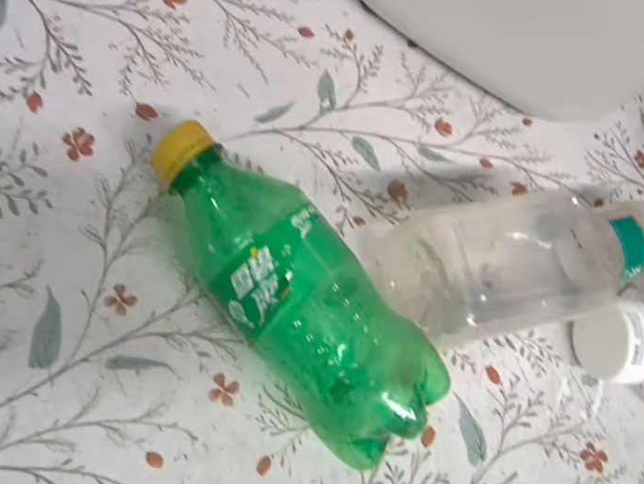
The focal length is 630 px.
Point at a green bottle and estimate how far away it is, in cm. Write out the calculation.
Position in the image: (350, 354)
Edges: (165, 138), (413, 436)
Apparent size = √((413 - 165)² + (436 - 138)²) = 388 px
Actual size ≈ 15.8 cm
Depth = focal length × actual size / apparent size = 630 × 15.8 / 388 = 25.7 cm
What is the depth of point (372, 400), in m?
0.250
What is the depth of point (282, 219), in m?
0.263
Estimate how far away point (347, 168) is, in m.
0.350
